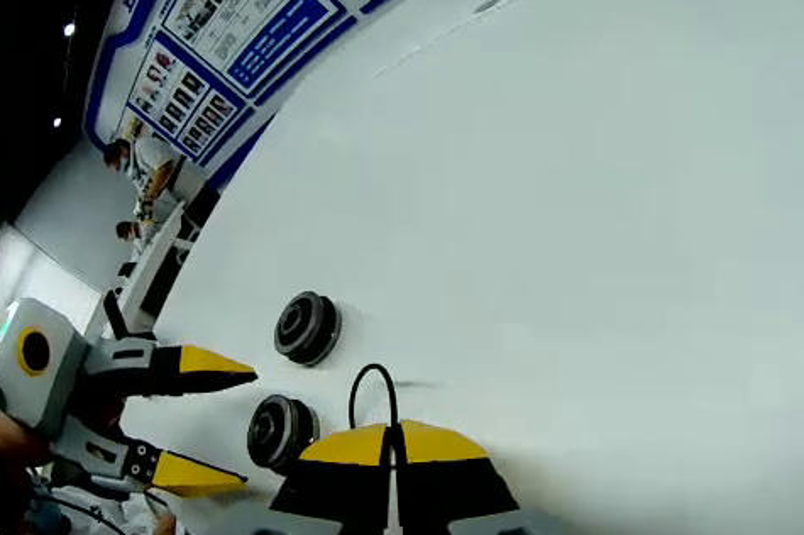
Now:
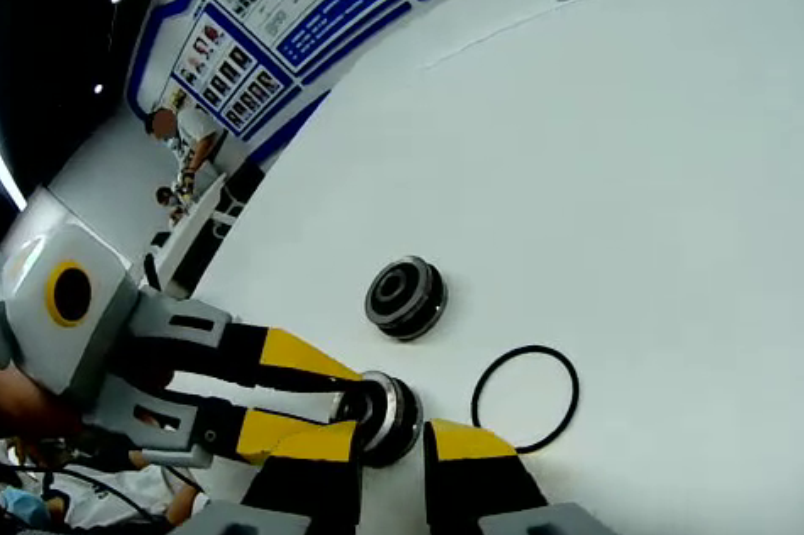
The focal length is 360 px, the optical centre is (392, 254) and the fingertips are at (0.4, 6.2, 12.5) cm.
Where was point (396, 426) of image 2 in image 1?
[291, 442]
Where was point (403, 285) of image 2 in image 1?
[300, 318]
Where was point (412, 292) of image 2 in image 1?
[306, 323]
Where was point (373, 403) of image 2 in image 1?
[274, 423]
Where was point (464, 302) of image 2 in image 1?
[358, 327]
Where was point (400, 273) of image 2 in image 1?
[298, 308]
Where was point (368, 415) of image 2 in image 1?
[270, 433]
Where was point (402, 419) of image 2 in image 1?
[297, 435]
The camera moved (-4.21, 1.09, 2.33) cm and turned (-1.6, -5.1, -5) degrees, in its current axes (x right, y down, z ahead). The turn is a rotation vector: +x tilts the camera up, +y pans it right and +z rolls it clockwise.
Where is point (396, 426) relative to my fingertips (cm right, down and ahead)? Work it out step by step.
Match in image 1: (291, 442)
Lens distortion: too large to triangulate
Depth ~ 13.3 cm
Right of the camera ~ 0.2 cm
Down from the camera ~ 6.9 cm
Offset = (right, down, depth) - fingertips = (0.2, 6.9, 13.3) - (0.4, 6.2, 12.5) = (-0.2, 0.7, 0.8) cm
Between the fingers? maybe
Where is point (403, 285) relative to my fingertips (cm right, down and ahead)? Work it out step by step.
Match in image 1: (300, 318)
Lens distortion: small
With the camera's turn undone = (300, 318) rotated by (1.6, 5.1, 5) degrees = (329, 300)
Shift in x = 329 - 403 = -74 px
Pixels from centre = 329 - 392 = -63 px
Depth = (focal length * move right - pixels from centre * move ahead) / shift = (360 * (-4.21) - (-63) * 2.33) / (-74) = (-1515.6 - (-146.79)) / (-74) = -1368.81 / (-74) = 18.5 cm
Right of the camera = (x - centre x) * depth / focal length = (403 - 392) * 18.5 / 360 = 0.6 cm
Down from the camera = (y - centre y) * depth / focal length = (285 - 254) * 18.5 / 360 = 1.6 cm
Offset = (right, down, depth) - fingertips = (0.6, 1.6, 18.5) - (0.4, 6.2, 12.5) = (0.2, -4.6, 6.0) cm
Between the fingers? no
